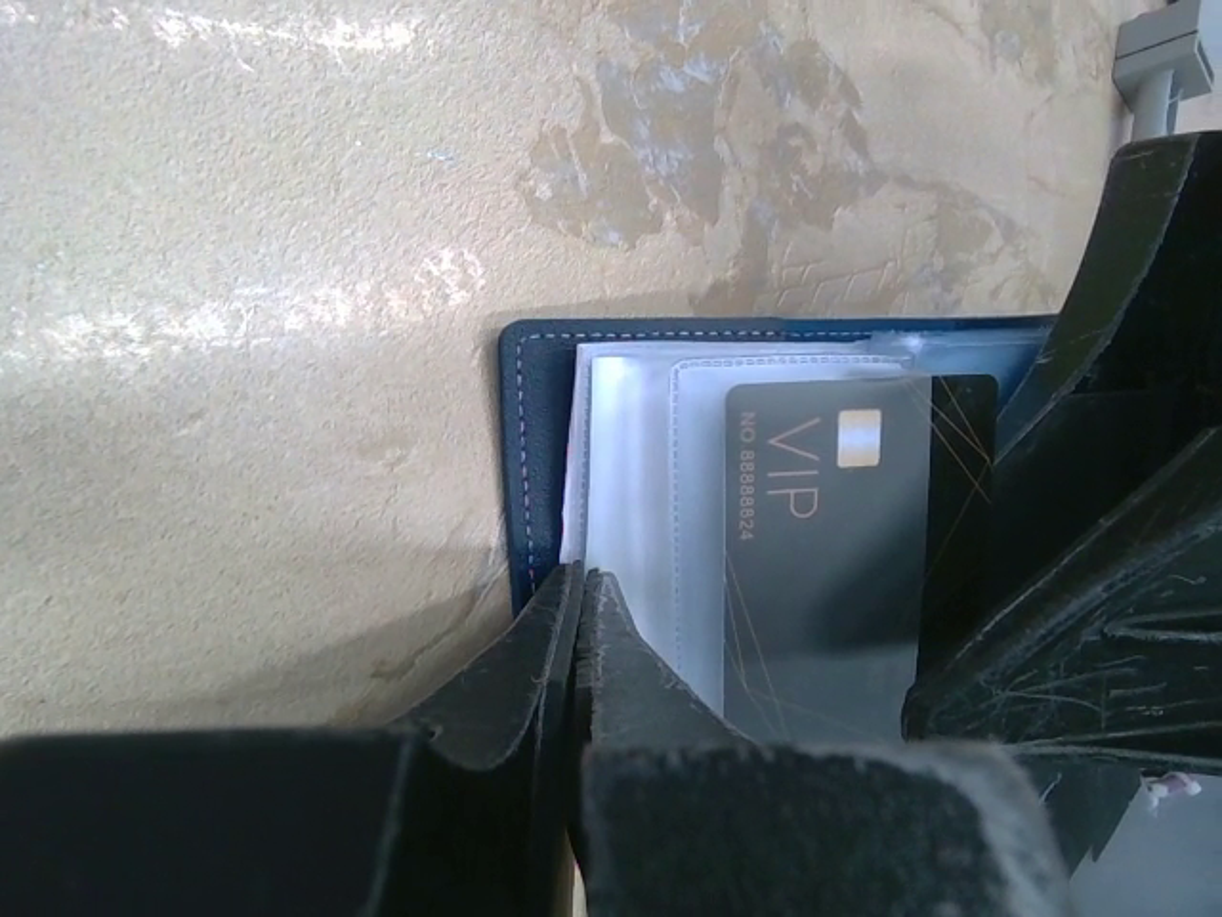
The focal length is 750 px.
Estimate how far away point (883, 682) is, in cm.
15.2
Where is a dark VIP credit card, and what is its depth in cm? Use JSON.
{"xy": [837, 526], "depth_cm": 14.6}
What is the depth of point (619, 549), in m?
0.150
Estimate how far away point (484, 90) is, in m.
0.140
